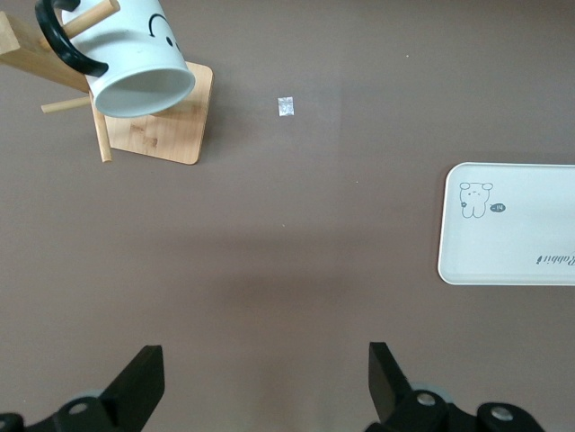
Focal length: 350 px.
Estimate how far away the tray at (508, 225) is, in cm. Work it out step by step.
Real size: about 21.8 cm
Edges: (506, 164), (506, 284)
Size in pixels = 284 - 164 = 120 px
Depth = focal length * real size / size in pixels = 350 * 21.8 / 120 = 63.6 cm
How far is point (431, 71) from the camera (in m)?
0.57
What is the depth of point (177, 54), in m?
0.32
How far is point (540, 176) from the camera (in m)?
0.60
